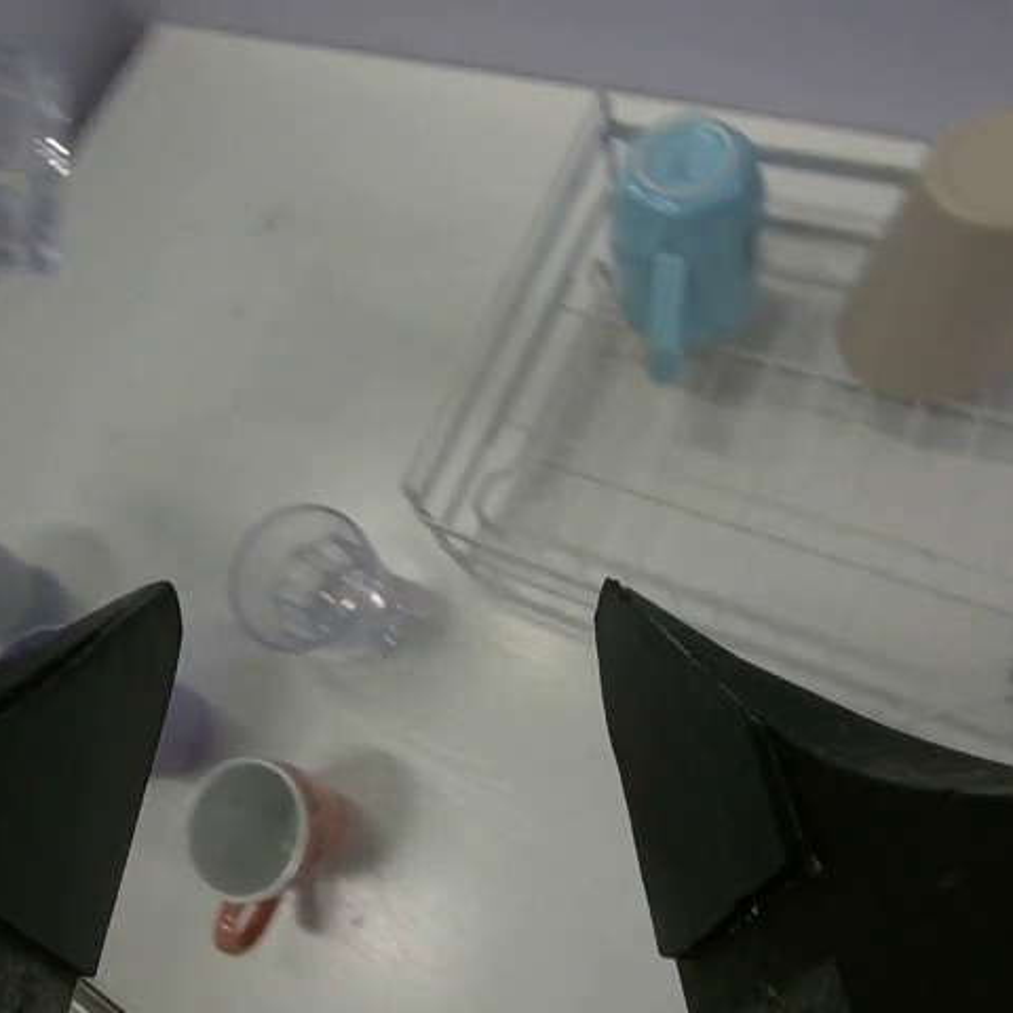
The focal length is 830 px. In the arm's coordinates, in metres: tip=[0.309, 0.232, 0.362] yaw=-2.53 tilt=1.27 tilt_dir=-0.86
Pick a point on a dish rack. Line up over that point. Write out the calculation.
Dish rack: pixel (868, 543)
Going straight down, the gripper lands at: (590, 758)
Offset right in the image ≈ 0.162 m
Offset up in the image ≈ 0.112 m
Image right, in the arm's axes = (cos(yaw), sin(yaw)) = (cos(-2.53), sin(-2.53)) = (-0.819, -0.574)
Image up, in the arm's axes = (-sin(yaw), cos(yaw)) = (0.574, -0.819)
Move = offset right * image right + offset up * image up = 0.162 * (-0.819, -0.574) + 0.112 * (0.574, -0.819) = (-0.068, -0.185) m
Target = tip + move = (0.309, 0.232) + (-0.068, -0.185) = (0.241, 0.047) m
Length of the move = sqrt((-0.068)^2 + (-0.185)^2) = 0.197 m
Lined up before the move (within 0.02 m)? 0.197 >= 0.02, so no
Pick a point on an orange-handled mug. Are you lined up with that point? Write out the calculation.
Orange-handled mug: pixel (262, 824)
Going straight down, the gripper lands at: (590, 758)
Offset right in the image ≈ -0.177 m
Offset up in the image ≈ -0.036 m
Image right, in the arm's axes = (cos(yaw), sin(yaw)) = (cos(-2.53), sin(-2.53)) = (-0.819, -0.574)
Image up, in the arm's axes = (-sin(yaw), cos(yaw)) = (0.574, -0.819)
Move = offset right * image right + offset up * image up = -0.177 * (-0.819, -0.574) + (-0.036) * (0.574, -0.819) = (0.124, 0.131) m
Target = tip + move = (0.309, 0.232) + (0.124, 0.131) = (0.433, 0.363) m
Length of the move = sqrt(0.124^2 + 0.131^2) = 0.180 m
Lined up (within 0.02 m)? 0.180 >= 0.02, so no
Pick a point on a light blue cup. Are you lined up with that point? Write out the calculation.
Light blue cup: pixel (689, 199)
Going straight down, the gripper lands at: (590, 758)
Offset right in the image ≈ 0.079 m
Offset up in the image ≈ 0.240 m
Image right, in the arm's axes = (cos(yaw), sin(yaw)) = (cos(-2.53), sin(-2.53)) = (-0.819, -0.574)
Image up, in the arm's axes = (-sin(yaw), cos(yaw)) = (0.574, -0.819)
Move = offset right * image right + offset up * image up = 0.079 * (-0.819, -0.574) + 0.240 * (0.574, -0.819) = (0.073, -0.242) m
Target = tip + move = (0.309, 0.232) + (0.073, -0.242) = (0.382, -0.010) m
Length of the move = sqrt(0.073^2 + (-0.242)^2) = 0.253 m
Lined up (within 0.02 m)? 0.253 >= 0.02, so no
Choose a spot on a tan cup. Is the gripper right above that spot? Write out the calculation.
Tan cup: pixel (938, 311)
Going straight down, the gripper lands at: (590, 758)
Offset right in the image ≈ 0.182 m
Offset up in the image ≈ 0.183 m
Image right, in the arm's axes = (cos(yaw), sin(yaw)) = (cos(-2.53), sin(-2.53)) = (-0.819, -0.574)
Image up, in the arm's axes = (-sin(yaw), cos(yaw)) = (0.574, -0.819)
Move = offset right * image right + offset up * image up = 0.182 * (-0.819, -0.574) + 0.183 * (0.574, -0.819) = (-0.044, -0.254) m
Target = tip + move = (0.309, 0.232) + (-0.044, -0.254) = (0.265, -0.022) m
Length of the move = sqrt((-0.044)^2 + (-0.254)^2) = 0.258 m
Lined up (within 0.02 m)? 0.258 >= 0.02, so no
